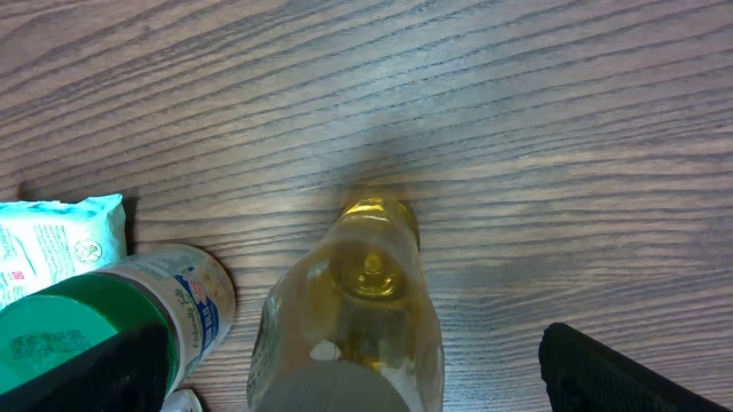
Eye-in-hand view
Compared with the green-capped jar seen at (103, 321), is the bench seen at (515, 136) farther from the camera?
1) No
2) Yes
2

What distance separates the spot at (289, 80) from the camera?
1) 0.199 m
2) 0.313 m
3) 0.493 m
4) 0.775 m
1

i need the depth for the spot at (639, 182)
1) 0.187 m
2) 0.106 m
1

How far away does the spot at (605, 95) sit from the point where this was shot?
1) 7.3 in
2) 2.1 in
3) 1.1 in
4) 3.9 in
1

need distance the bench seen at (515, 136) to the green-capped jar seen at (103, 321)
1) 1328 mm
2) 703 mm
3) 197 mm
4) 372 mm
3

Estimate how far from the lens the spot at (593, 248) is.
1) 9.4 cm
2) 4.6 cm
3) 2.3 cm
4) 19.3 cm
4

